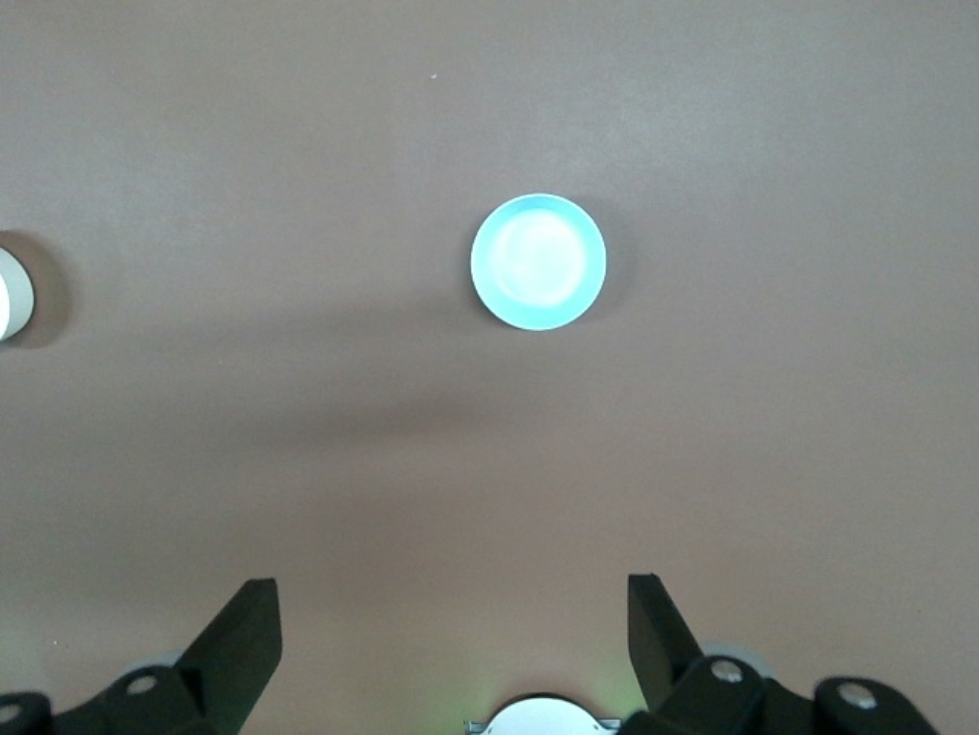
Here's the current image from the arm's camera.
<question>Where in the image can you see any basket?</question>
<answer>I can't see the basket here.</answer>
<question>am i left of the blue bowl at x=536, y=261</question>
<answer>Yes.</answer>
